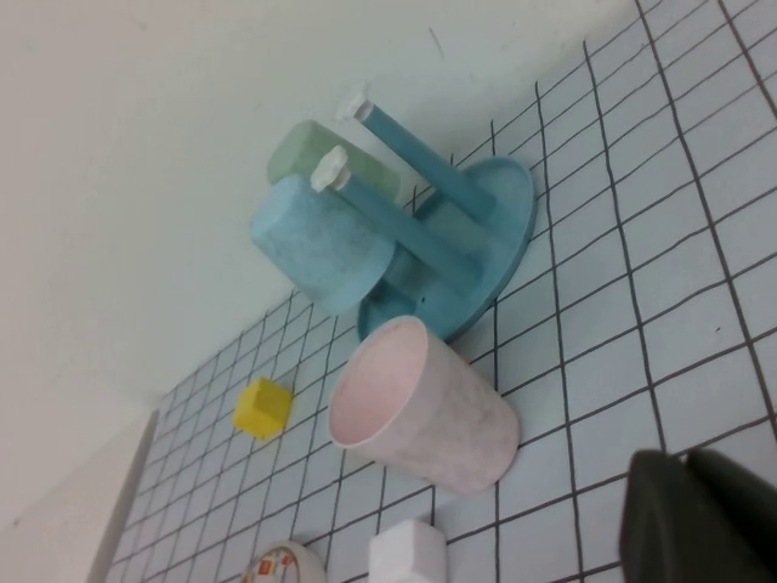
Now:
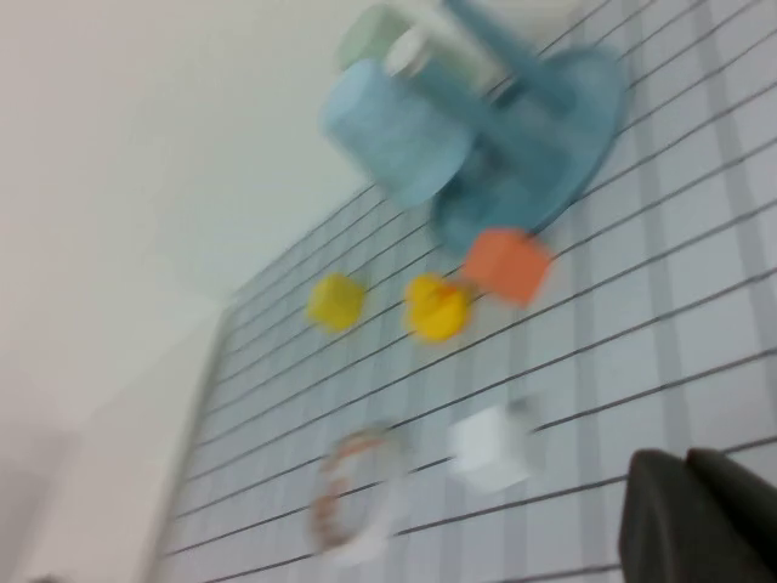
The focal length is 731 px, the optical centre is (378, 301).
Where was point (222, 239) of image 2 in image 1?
[152, 342]
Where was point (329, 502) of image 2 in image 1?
out of view
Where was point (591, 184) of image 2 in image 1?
[507, 288]
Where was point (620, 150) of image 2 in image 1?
[534, 256]
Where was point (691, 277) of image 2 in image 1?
[600, 382]
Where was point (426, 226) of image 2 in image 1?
[353, 330]
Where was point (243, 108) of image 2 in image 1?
[173, 212]
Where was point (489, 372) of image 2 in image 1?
[410, 480]
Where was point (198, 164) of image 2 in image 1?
[127, 266]
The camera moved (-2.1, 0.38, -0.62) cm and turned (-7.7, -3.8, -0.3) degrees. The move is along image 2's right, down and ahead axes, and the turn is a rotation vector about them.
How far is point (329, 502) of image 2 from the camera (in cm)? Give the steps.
Match in image 1: out of view, so can't triangulate
Depth: about 52.8 cm
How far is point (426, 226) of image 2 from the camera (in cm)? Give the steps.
Match in image 1: (353, 330)
Lens distortion: small
Corrected for the turn = (353, 330) rotated by (7.7, 3.8, 0.3) degrees = (402, 231)
Parallax in x = 402 - 426 = -24 px
Pixels from centre = 402 - 378 = 24 px
Depth = (focal length * move right - pixels from centre * move ahead) / parallax = (731 * (-2.1) - 24 * (-0.62)) / (-24) = (-1535.1 - (-14.88)) / (-24) = -1520.22 / (-24) = 63.3 cm
